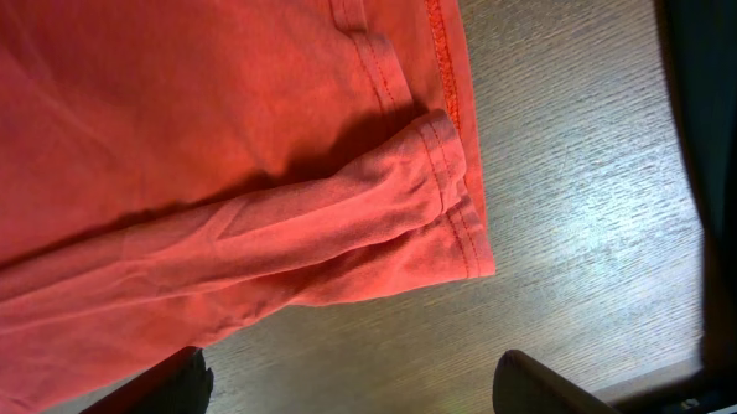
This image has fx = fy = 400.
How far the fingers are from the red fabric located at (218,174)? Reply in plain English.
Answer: approx 152 mm
